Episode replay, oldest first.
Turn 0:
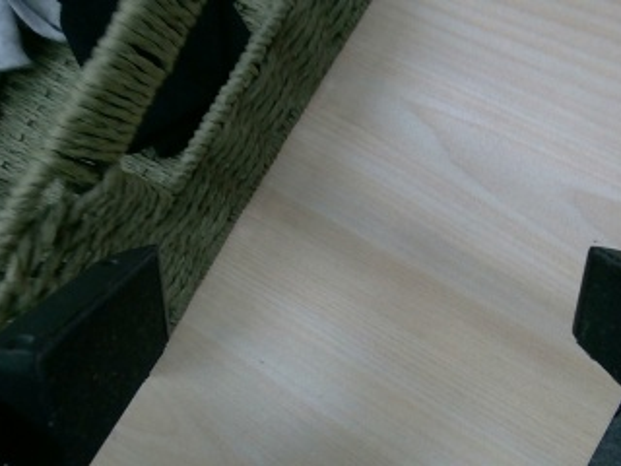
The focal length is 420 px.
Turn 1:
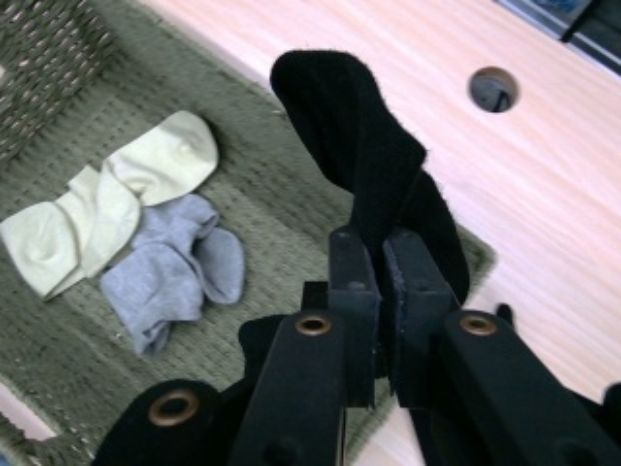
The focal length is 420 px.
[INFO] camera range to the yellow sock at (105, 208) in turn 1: 0.37 meters
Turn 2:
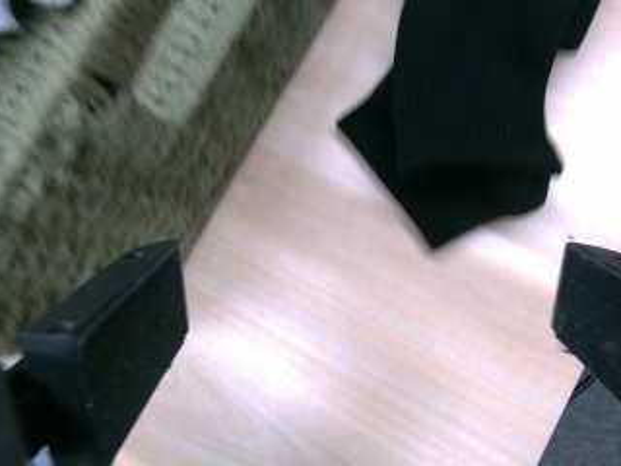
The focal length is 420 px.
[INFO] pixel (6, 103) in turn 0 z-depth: 0.25 meters
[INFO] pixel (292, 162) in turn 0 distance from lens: 0.22 meters
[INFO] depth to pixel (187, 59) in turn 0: 0.22 meters
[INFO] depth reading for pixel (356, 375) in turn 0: 0.20 meters
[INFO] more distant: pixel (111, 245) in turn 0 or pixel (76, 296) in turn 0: pixel (111, 245) in turn 0
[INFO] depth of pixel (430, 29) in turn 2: 0.21 meters
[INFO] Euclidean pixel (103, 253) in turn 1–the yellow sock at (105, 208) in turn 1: 0.04 meters
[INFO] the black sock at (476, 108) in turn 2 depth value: 0.20 meters
